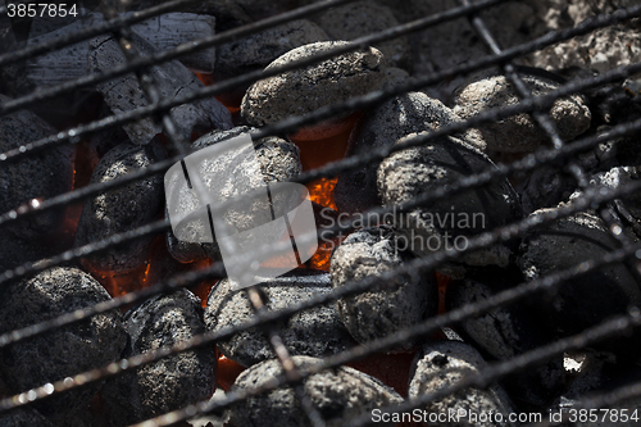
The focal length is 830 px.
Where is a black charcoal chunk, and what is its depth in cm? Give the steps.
Pixel: (291, 331)
Edge pixels: (205, 318), (340, 319)
Size in the image = √((340 - 205)² + (319 - 318)²) = 135 px
Real size ≈ 5.3 cm
Depth = focal length × real size / size in the image = 830 × 5.3 / 135 = 32.6 cm
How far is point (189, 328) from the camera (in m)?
0.334
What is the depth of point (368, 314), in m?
0.307
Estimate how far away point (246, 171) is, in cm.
34.3
